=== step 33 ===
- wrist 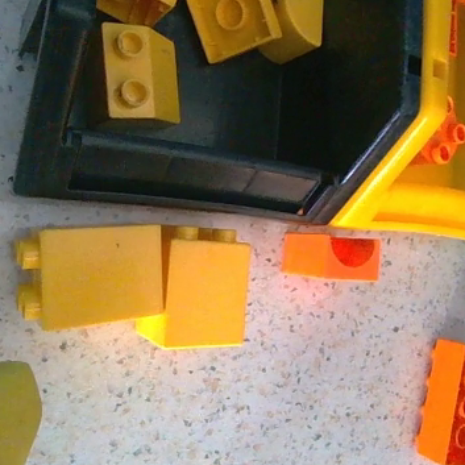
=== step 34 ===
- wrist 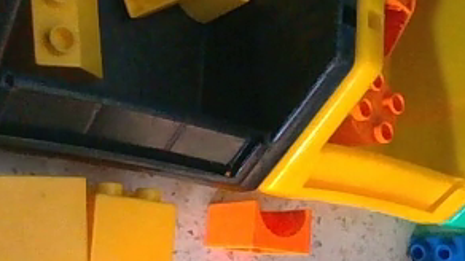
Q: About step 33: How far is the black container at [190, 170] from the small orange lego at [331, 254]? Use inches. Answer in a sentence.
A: I'd say 2.9 inches.
